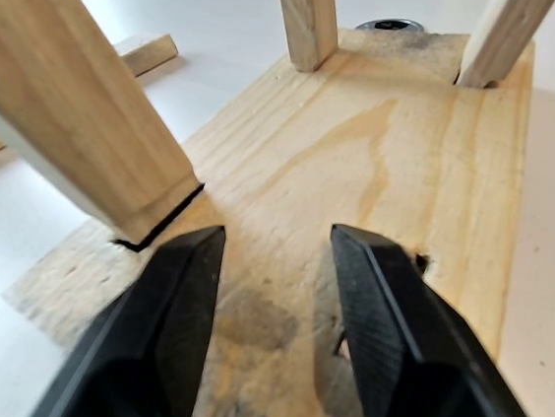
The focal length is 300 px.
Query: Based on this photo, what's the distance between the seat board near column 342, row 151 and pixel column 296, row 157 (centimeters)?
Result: 2.0
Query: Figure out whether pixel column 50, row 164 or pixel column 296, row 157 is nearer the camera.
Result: pixel column 50, row 164
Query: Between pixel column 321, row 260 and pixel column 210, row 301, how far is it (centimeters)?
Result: 3.9
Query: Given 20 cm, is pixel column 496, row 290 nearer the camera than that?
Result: Yes.
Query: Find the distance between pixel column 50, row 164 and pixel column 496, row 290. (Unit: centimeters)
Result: 13.2
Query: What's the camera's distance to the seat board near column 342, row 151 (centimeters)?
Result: 13.4
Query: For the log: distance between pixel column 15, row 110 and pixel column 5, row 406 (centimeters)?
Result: 8.6
